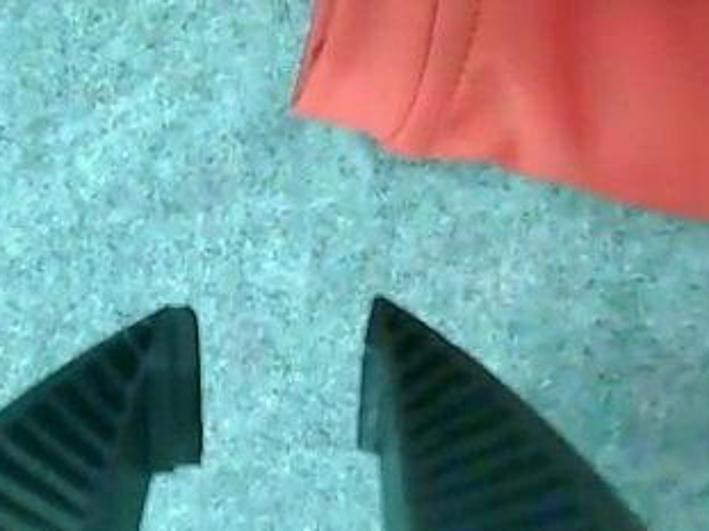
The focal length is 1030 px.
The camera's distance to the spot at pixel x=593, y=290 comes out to 212mm.
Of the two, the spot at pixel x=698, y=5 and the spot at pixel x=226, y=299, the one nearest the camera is the spot at pixel x=698, y=5.
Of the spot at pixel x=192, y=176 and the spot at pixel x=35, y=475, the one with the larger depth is the spot at pixel x=192, y=176.
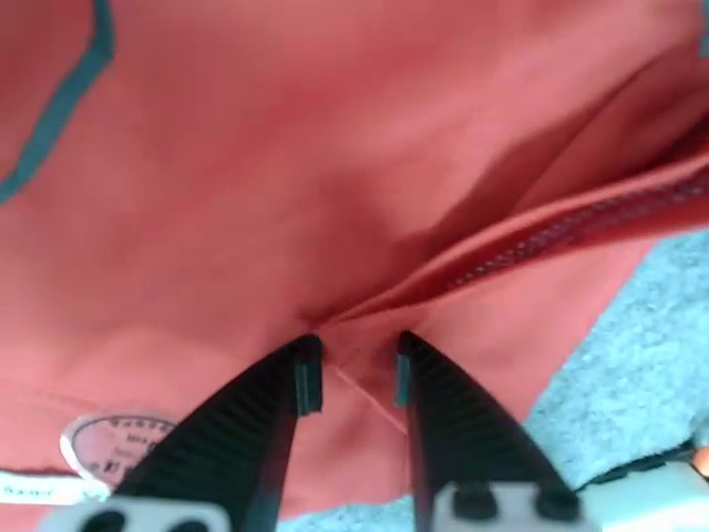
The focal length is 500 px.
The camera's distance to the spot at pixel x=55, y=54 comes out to 81mm.
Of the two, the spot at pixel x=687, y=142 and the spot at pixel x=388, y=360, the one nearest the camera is the spot at pixel x=687, y=142.
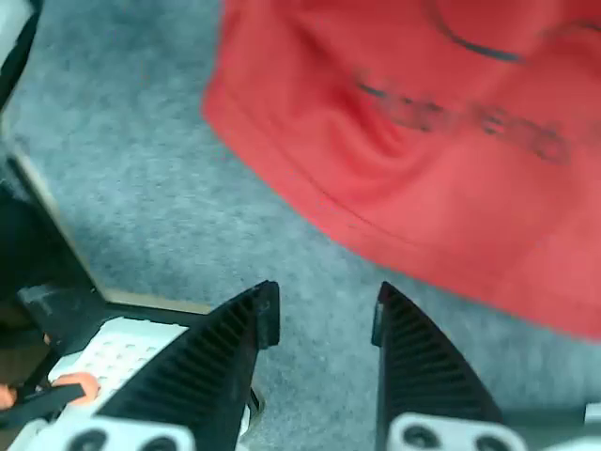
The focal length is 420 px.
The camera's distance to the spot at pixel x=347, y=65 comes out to 187mm.
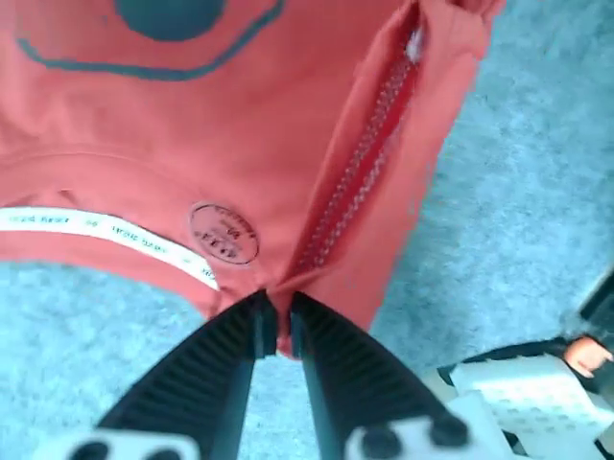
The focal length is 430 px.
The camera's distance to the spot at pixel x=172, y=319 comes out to 221mm.
